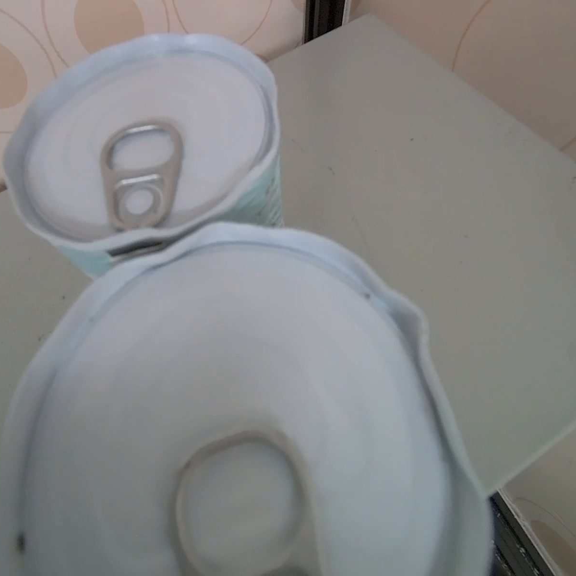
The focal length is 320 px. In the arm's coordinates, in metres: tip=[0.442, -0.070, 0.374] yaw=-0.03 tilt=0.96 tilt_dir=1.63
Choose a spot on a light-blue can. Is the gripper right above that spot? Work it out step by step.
Light-blue can: at (143, 144)
Going straight down, the gripper lands at: (255, 467)
Offset right in the picture: about -0.022 m
Offset up in the picture: about 0.071 m
Picture right, in the arm's axes = (cos(yaw), sin(yaw)) = (cos(-0.03), sin(-0.03)) = (1.000, -0.030)
Picture up, in the arm's axes = (-sin(yaw), cos(yaw)) = (0.030, 1.000)
Move = offset right * picture right + offset up * picture up = -0.022 * (1.000, -0.030) + 0.071 * (0.030, 1.000) = (-0.020, 0.072) m
New position = tip + move = (0.442, -0.070) + (-0.020, 0.072) = (0.422, 0.002) m
Distance to move = sqrt((-0.020)^2 + 0.072^2) = 0.075 m
Lined up (within 0.02 m)? 0.075 >= 0.02, so no
